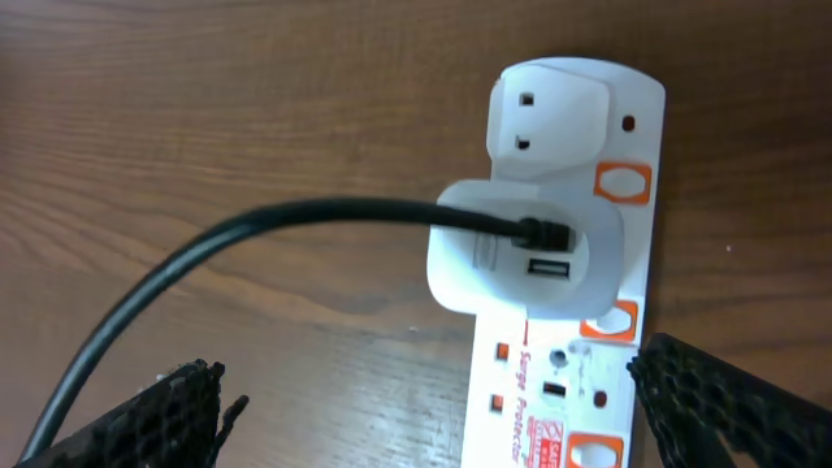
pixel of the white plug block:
x=520, y=261
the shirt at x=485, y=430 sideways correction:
Shirt not found.
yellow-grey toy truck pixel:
Not in this picture.
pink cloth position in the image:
Not found.
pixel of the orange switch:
x=623, y=183
